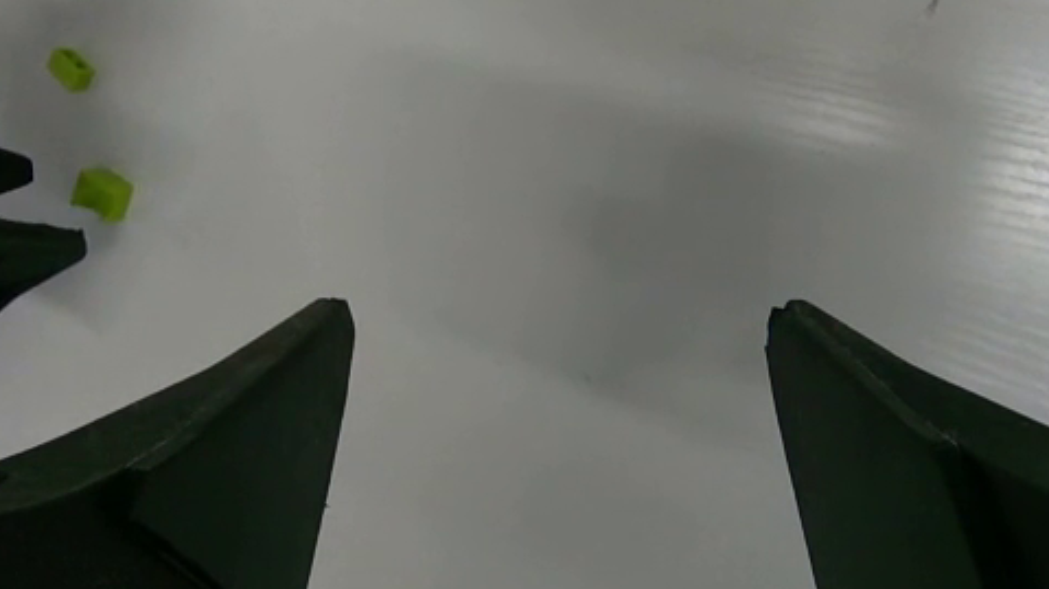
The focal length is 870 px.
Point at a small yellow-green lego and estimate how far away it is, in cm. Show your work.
Position in the image: (99, 191)
Edges: (77, 179), (128, 205)
Size in pixels = sqrt((128 - 77)^2 + (205 - 179)^2) = 57 px
True size: about 2.1 cm
Distance from the camera = focal length * true size / size in pixels = 870 * 2.1 / 57 = 32.1 cm
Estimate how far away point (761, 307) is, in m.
0.255
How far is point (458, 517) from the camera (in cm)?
30.0
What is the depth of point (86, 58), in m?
0.341
